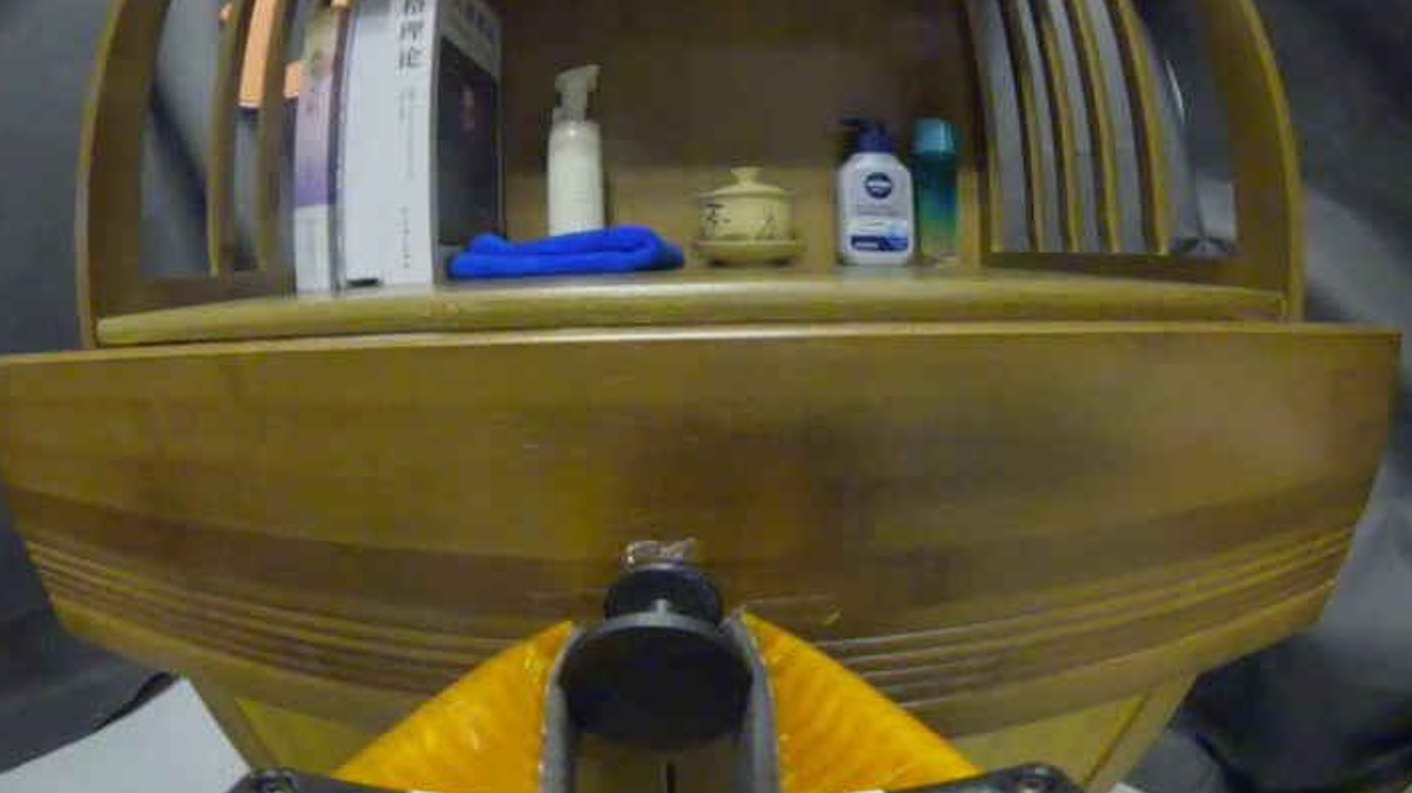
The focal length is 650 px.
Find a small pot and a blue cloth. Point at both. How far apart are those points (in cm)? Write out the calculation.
Small pot: pixel (744, 211), depth ~ 44.8 cm
Blue cloth: pixel (601, 251), depth ~ 39.4 cm
Gap in the image plane ~ 10.6 cm
Depth gap = 44.8 - 39.4 = 5.4 cm
Total distance = sqrt(gap in the image plane**2 + depth gap**2) = sqrt(10.6**2 + 5.4**2) = 11.9 cm
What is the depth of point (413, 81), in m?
0.35
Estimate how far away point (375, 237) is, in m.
0.38
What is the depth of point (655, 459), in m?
0.14
